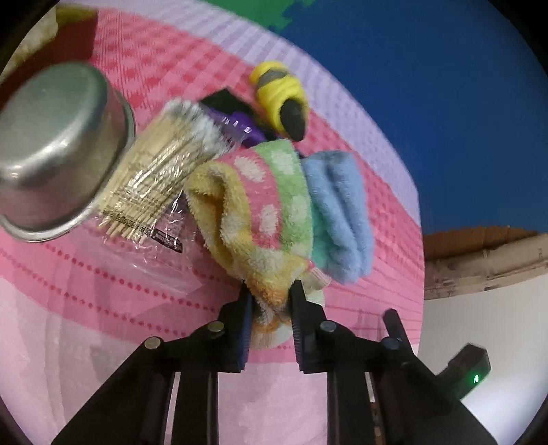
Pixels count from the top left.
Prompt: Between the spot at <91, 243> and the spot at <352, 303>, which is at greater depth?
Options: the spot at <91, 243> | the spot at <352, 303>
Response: the spot at <352, 303>

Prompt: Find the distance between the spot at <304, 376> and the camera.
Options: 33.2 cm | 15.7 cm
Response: 15.7 cm

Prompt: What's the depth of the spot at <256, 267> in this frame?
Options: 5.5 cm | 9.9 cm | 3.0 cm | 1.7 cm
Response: 9.9 cm

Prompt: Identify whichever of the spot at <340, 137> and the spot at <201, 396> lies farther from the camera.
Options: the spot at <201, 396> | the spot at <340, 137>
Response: the spot at <340, 137>

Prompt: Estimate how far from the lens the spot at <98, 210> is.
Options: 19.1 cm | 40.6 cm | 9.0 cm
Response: 9.0 cm

